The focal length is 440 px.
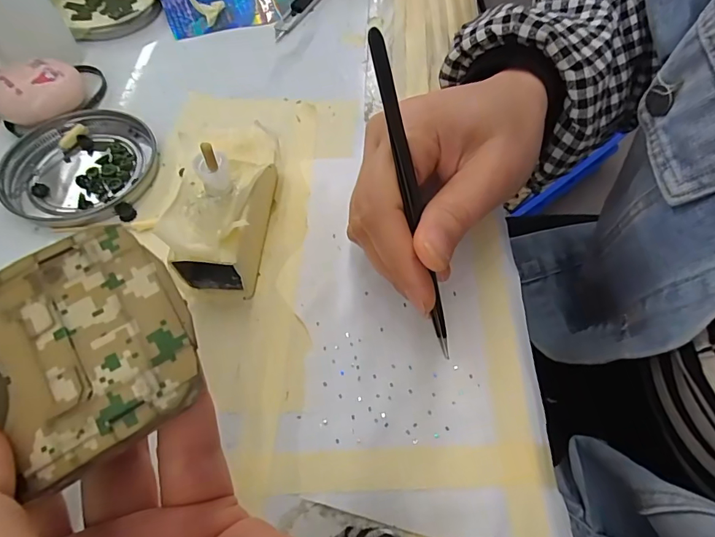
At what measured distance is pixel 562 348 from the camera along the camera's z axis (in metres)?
0.344

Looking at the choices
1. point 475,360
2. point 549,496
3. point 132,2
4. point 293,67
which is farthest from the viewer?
point 132,2

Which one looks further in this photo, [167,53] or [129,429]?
[167,53]

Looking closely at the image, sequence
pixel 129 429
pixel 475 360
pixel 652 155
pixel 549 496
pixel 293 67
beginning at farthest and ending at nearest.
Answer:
pixel 293 67, pixel 652 155, pixel 475 360, pixel 549 496, pixel 129 429

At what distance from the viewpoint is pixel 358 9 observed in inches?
13.01

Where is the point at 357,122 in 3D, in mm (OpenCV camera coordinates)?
(0, -91, 271)

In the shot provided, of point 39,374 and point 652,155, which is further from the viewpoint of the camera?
point 652,155

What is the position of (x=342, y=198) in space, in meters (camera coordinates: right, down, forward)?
(-0.008, -0.038, 0.242)

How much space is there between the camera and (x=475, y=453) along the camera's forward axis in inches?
6.85

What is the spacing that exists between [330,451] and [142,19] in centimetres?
32.4

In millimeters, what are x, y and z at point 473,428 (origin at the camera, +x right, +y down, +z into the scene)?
(48, 66, 179)

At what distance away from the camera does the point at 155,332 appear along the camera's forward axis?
0.345 feet

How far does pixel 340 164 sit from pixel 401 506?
0.578ft

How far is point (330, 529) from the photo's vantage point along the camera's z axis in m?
0.165

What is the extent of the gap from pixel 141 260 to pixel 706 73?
0.243 meters

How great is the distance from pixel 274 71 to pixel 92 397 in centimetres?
26.1

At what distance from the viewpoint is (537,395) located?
0.188 meters

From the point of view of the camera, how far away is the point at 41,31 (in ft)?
0.932

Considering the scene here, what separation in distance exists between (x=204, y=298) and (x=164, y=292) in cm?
11.0

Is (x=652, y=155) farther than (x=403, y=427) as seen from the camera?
Yes

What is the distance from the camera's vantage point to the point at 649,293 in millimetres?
236

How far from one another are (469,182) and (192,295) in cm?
13.8

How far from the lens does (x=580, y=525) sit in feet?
0.943
